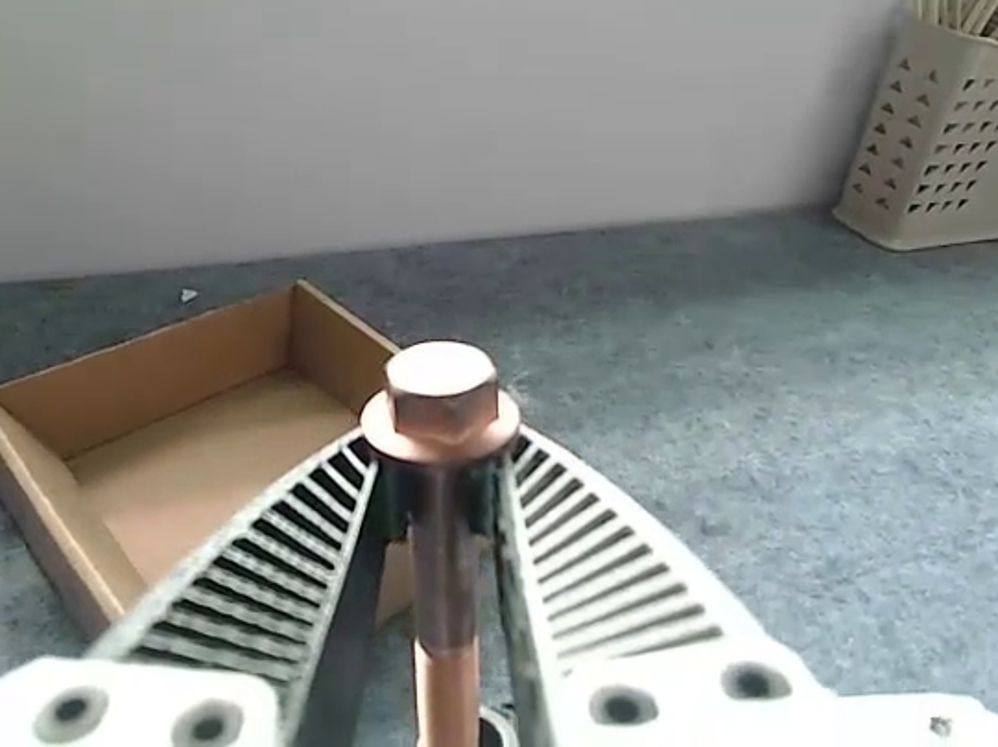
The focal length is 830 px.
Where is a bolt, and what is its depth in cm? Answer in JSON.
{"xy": [439, 397], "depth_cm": 11.1}
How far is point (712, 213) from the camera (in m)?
0.637
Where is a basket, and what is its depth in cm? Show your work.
Location: (960, 102)
Edge pixels: (920, 248), (993, 41)
Size in the image = sqrt((993 - 920)^2 + (248 - 41)^2) = 219 px
Real size ≈ 15.8 cm
Depth = focal length * real size / size in the image = 830 * 15.8 / 219 = 59.9 cm
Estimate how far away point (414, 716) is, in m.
0.283
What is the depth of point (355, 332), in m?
0.387
